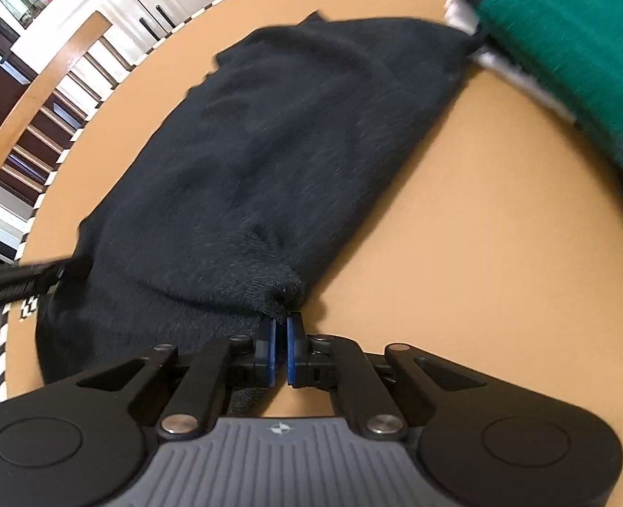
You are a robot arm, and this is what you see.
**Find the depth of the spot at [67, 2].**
I'd say 71.3 centimetres.

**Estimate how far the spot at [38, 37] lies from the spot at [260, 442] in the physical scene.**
Around 139.2 centimetres, point to point.

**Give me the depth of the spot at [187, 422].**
Somewhere near 5.9 centimetres.

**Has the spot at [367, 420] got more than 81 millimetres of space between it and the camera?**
no

